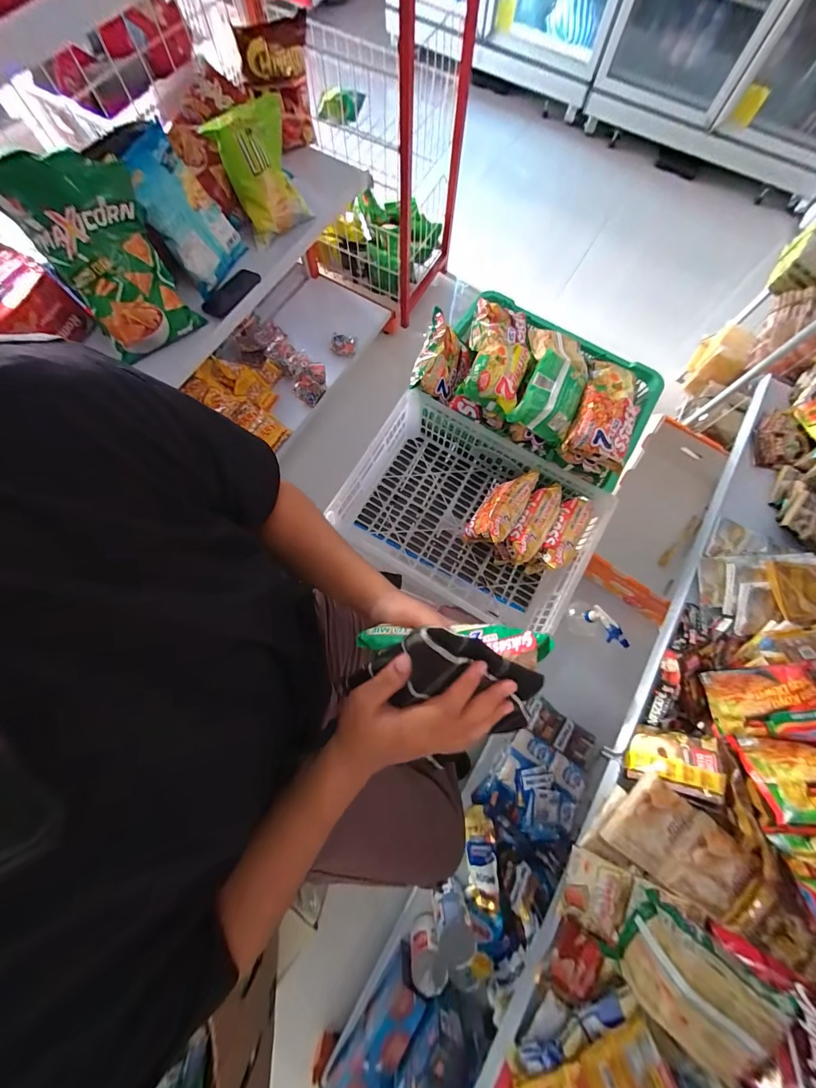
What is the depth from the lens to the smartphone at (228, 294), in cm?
78.9
